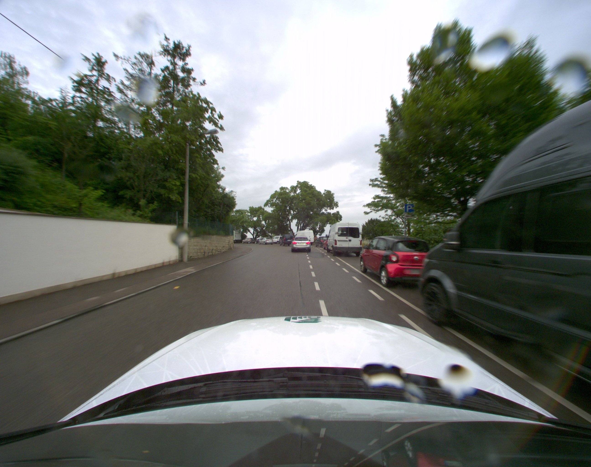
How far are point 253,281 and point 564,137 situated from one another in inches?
285

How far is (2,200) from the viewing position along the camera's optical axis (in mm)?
8200

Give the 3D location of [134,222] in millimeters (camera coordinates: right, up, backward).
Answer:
(-7616, 436, -10172)

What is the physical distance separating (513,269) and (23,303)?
9992mm

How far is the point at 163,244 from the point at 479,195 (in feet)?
45.0

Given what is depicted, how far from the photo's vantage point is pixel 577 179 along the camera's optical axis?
2043 mm

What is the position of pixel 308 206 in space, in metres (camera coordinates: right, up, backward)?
(1.69, 4.93, -43.21)

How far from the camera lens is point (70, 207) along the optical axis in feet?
35.2

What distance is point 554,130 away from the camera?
2.38 meters

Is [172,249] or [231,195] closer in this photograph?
[172,249]

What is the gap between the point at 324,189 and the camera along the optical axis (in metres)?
49.2

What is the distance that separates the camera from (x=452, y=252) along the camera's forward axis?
3577 mm

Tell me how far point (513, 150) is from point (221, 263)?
13.2 meters

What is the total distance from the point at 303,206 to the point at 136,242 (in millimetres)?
33994

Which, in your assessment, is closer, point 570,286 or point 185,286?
point 570,286

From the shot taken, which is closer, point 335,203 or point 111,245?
point 111,245

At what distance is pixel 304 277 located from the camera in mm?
7722

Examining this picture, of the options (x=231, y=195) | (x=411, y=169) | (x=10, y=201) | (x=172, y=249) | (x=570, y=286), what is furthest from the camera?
(x=231, y=195)

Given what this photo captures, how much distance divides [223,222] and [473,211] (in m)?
25.7

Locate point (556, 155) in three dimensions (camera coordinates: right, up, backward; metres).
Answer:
(2.61, 0.77, -2.25)

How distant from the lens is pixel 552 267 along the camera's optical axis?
2145 millimetres

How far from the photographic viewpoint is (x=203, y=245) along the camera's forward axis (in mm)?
17177

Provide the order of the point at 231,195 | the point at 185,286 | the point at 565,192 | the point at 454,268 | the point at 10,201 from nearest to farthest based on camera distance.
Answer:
the point at 565,192 → the point at 454,268 → the point at 185,286 → the point at 10,201 → the point at 231,195
